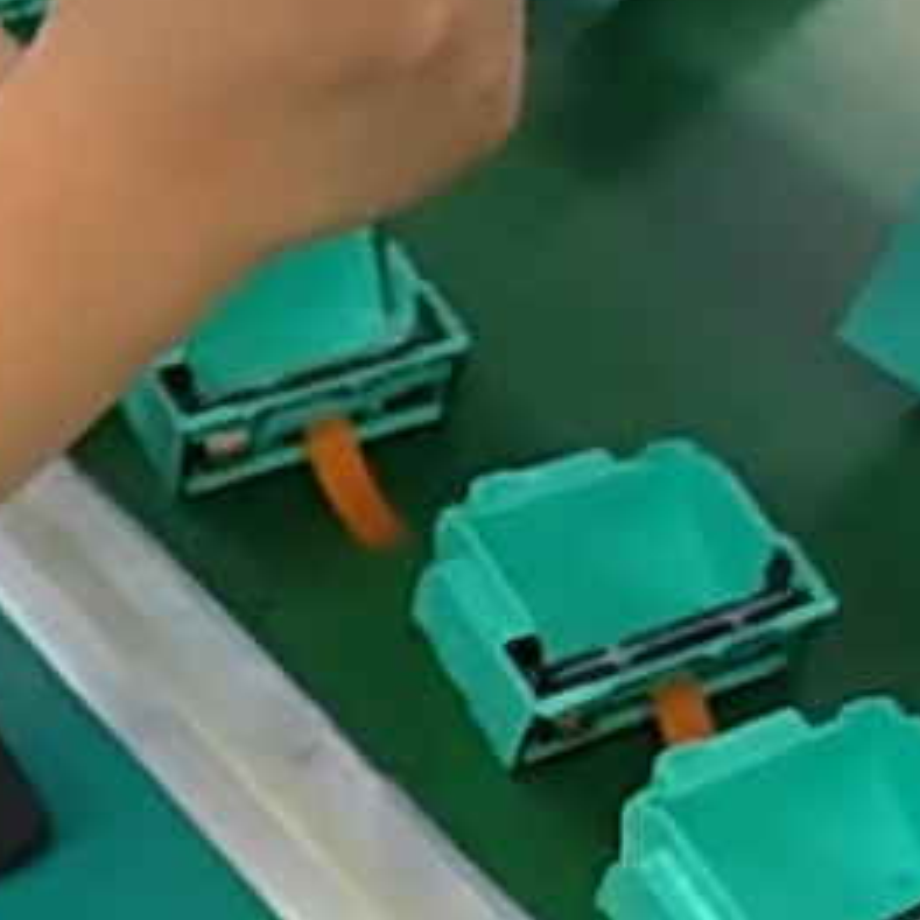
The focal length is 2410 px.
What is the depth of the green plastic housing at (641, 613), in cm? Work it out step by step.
Edge pixels: (443, 674), (796, 542)
Physical size: about 8.6 cm
Apparent size = sqrt((796 - 443)^2 + (674 - 542)^2) = 377 px
Distance = focal length * physical size / apparent size = 2410 * 8.6 / 377 = 55.0 cm
